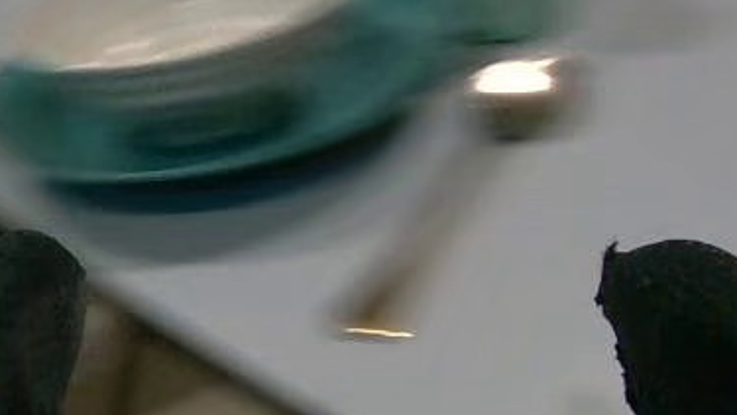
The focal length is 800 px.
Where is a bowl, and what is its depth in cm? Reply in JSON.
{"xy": [179, 36], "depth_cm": 37.7}
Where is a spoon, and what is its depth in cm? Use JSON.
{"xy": [515, 99], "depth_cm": 32.6}
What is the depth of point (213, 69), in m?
0.29
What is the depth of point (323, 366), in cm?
24.8
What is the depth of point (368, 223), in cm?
30.1
